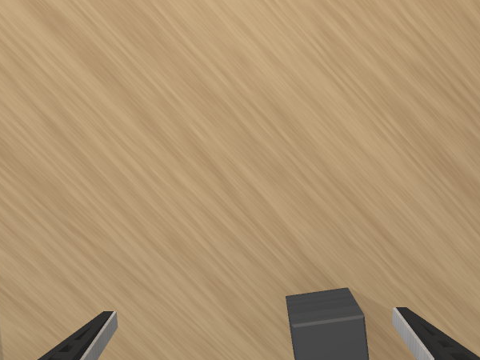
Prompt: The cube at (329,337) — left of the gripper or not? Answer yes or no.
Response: no

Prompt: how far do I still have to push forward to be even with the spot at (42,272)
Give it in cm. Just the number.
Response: 5

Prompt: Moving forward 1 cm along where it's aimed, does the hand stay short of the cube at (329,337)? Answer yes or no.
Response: yes

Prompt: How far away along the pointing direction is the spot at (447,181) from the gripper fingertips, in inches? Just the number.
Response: 2

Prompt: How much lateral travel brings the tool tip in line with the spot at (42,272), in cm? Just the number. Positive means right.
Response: -10

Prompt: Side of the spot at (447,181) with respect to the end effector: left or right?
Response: right

